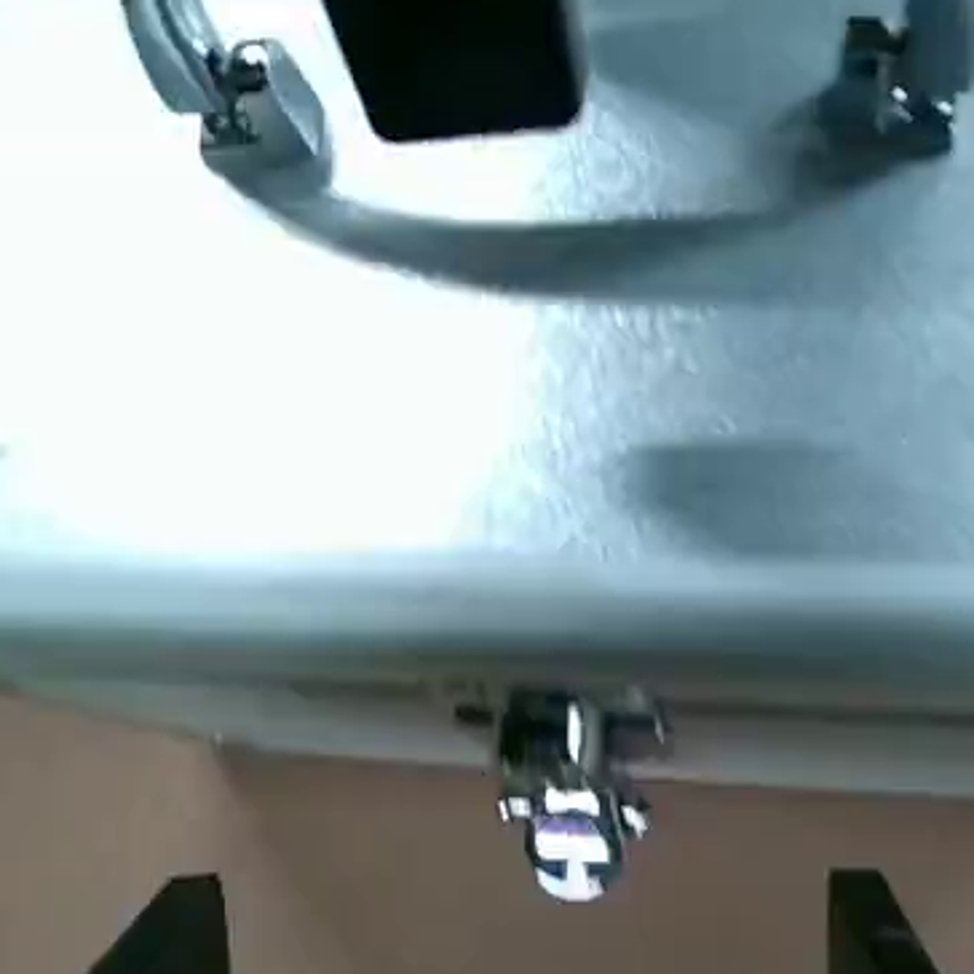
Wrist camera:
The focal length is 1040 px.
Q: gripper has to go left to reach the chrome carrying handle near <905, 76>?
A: No
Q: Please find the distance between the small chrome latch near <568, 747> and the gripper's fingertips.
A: Approximately 2.1 cm
